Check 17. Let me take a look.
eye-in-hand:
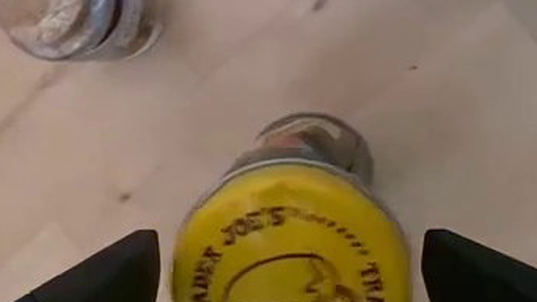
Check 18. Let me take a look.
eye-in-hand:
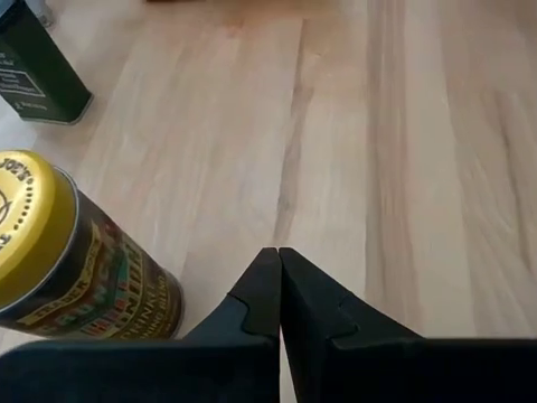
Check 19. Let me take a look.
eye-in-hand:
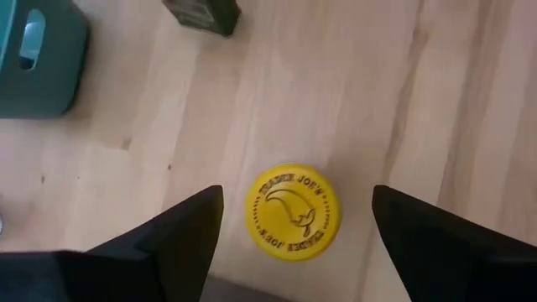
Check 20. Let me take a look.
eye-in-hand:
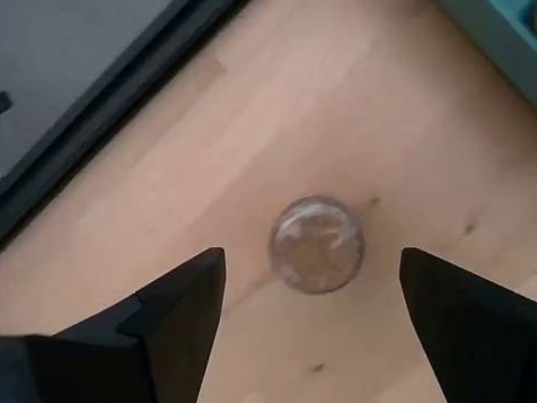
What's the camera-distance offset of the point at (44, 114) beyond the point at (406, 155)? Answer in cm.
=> That's about 3.5 cm.
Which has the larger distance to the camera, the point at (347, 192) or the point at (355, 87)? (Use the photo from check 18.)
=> The point at (355, 87), it's more distant.
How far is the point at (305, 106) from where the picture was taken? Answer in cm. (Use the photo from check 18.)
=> It's roughly 23.9 cm from the lens.
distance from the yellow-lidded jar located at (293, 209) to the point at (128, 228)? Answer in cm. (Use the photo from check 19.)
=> Best guess: 19.9 cm.
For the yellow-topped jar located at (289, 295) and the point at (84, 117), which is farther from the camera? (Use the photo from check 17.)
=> The point at (84, 117), it's more distant.
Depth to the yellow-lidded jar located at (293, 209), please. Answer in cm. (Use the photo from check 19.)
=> That's 13.2 cm.
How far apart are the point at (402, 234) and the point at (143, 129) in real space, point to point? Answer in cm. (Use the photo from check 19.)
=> I get 24.6 cm.
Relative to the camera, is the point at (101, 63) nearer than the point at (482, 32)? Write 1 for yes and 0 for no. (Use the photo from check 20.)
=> 0
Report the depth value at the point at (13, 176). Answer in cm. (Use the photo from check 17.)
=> It's 21.8 cm away.
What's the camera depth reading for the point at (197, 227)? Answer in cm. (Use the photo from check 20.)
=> I'd estimate 20.3 cm.
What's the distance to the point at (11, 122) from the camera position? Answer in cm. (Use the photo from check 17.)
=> That's 21.2 cm.
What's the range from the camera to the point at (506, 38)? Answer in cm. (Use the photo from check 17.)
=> Looks like 18.3 cm.
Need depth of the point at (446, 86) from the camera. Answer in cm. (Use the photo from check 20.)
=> About 18.1 cm.
